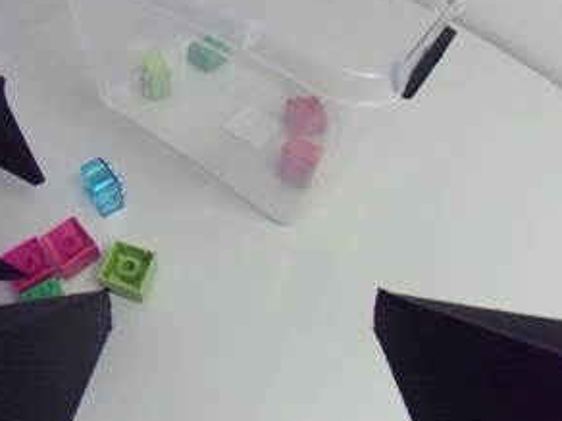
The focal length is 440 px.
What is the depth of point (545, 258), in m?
0.348
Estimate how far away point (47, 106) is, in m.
0.397
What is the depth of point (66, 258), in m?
0.293
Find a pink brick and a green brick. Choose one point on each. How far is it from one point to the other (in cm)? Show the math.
Pink brick: pixel (70, 247), depth ≈ 30.1 cm
Green brick: pixel (126, 275), depth ≈ 28.5 cm
Gap across the image ≈ 5.0 cm
Depth gap = 30.1 − 28.5 = 1.6 cm
Straight-line distance = √(gap across the image² + depth gap²) = √(5.0² + 1.6²) = 5.2 cm
